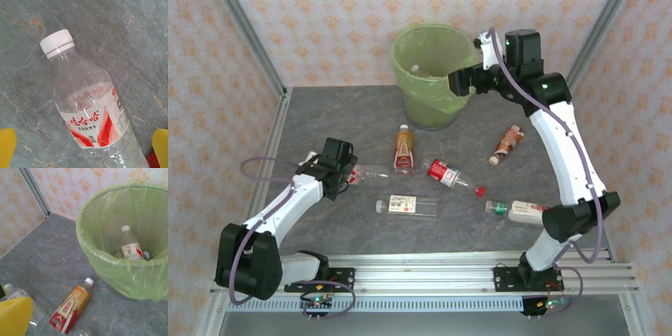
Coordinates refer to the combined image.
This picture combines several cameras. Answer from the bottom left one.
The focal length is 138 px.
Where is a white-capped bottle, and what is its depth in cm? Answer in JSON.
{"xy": [130, 247], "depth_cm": 44.4}
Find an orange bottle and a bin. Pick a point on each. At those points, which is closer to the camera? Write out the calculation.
Orange bottle: pixel (71, 307), depth ≈ 42.1 cm
Bin: pixel (92, 249), depth ≈ 26.5 cm
Depths: 26.5 < 42.1
Closer: bin
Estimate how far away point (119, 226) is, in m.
0.47
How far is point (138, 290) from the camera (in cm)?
27.4
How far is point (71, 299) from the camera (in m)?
0.43
